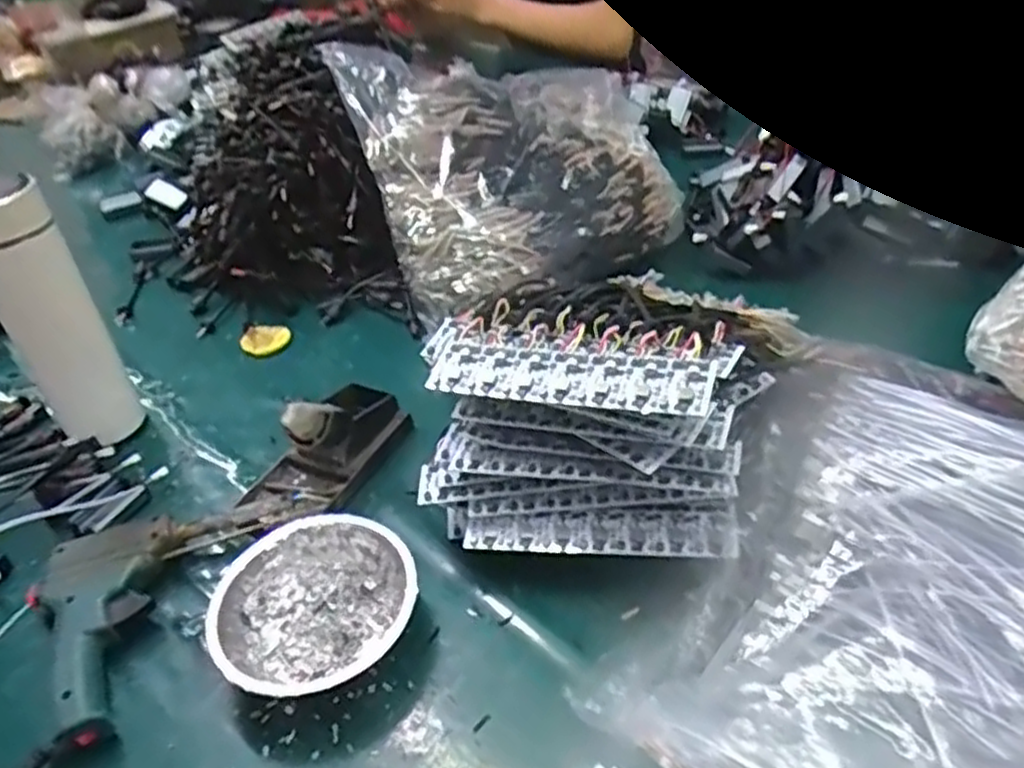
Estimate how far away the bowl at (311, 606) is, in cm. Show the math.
Endpoints: (209, 602), (416, 602)
Real span ~ 13.5 cm
Span in the image = 416 - 209 = 207 px
Focal length ~ 760 px
Depth = focal length * real span / span in the image = 760 * 13.5 / 207 = 49.6 cm
